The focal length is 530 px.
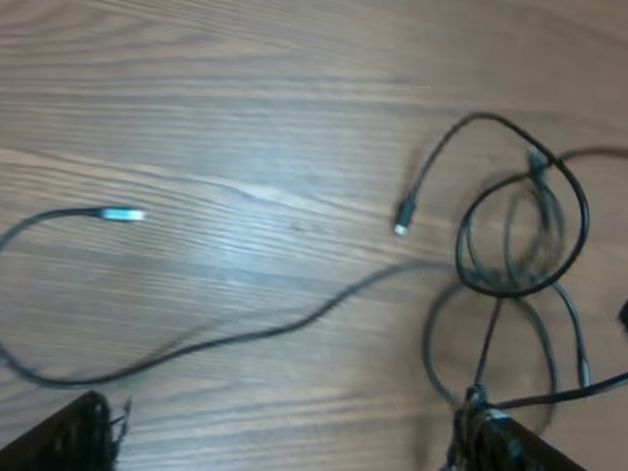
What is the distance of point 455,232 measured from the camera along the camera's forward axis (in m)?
0.49

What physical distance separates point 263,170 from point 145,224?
0.11 metres

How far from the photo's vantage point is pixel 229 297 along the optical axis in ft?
1.42

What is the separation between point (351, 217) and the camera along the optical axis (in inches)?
18.31

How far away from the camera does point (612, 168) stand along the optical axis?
0.54 m

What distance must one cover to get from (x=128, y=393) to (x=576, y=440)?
417 mm

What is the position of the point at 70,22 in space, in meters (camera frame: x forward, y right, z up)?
(0.412, -0.194, 0.170)

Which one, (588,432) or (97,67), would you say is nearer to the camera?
(97,67)

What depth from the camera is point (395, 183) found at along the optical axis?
18.80 inches

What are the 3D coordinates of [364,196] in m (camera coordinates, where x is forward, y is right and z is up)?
(0.469, 0.044, 0.034)

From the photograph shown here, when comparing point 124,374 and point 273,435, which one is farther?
point 273,435

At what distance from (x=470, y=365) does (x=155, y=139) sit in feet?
1.12

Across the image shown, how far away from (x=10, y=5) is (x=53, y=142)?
11.2 centimetres

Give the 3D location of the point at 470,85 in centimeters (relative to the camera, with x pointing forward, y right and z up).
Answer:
(50.2, 14.6, 14.1)

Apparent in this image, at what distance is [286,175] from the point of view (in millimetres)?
452

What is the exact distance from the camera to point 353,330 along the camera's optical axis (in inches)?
18.14

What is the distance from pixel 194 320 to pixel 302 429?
0.13 meters

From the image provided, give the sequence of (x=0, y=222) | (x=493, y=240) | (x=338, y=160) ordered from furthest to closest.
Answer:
(x=493, y=240), (x=338, y=160), (x=0, y=222)

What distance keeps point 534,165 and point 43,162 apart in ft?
1.43

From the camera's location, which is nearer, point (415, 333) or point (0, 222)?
point (0, 222)

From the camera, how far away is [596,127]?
53.7cm

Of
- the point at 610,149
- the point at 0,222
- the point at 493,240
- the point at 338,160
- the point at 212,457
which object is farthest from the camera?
the point at 610,149

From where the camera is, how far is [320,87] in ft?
1.52
